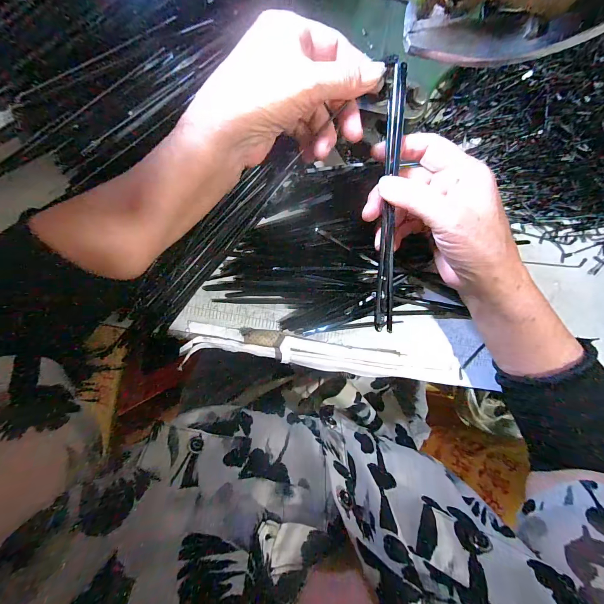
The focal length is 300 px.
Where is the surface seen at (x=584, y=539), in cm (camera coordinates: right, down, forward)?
(18.2, 15.3, 19.2)

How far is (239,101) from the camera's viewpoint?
165mm

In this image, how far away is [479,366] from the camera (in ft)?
0.937

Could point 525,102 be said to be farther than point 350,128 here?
Yes

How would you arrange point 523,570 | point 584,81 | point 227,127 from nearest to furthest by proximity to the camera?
point 227,127, point 523,570, point 584,81

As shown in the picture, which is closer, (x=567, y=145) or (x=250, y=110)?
(x=250, y=110)

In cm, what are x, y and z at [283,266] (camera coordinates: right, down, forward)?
(-1.7, -3.2, 26.5)

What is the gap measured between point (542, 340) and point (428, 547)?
0.534 ft

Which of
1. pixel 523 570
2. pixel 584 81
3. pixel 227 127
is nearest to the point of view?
pixel 227 127

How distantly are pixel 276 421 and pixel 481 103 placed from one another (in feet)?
1.083

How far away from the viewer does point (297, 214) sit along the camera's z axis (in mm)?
260

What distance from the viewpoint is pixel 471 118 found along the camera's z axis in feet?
0.870

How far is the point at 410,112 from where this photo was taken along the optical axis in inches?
9.32

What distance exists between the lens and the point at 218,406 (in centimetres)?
27.8

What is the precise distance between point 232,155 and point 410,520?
0.873 feet

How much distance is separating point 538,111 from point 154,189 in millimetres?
320

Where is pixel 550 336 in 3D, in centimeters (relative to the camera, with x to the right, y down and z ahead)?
(18.4, 2.6, 22.1)

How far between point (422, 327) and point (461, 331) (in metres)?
0.040

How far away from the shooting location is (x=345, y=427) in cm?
27.2

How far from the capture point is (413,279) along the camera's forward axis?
271 millimetres

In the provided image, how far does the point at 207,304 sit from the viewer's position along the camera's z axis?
0.855ft

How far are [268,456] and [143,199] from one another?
0.194 metres
